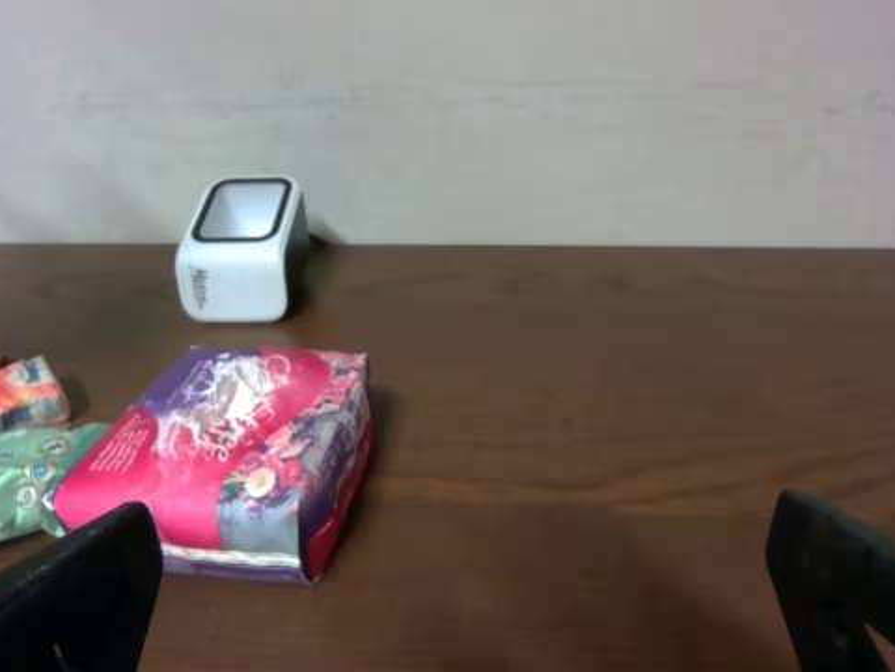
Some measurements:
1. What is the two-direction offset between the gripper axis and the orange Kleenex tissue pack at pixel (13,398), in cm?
Left: 27.0 cm, down: 11.7 cm.
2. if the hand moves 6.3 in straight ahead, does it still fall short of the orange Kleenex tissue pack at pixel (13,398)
Yes.
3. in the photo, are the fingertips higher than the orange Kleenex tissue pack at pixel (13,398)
No.
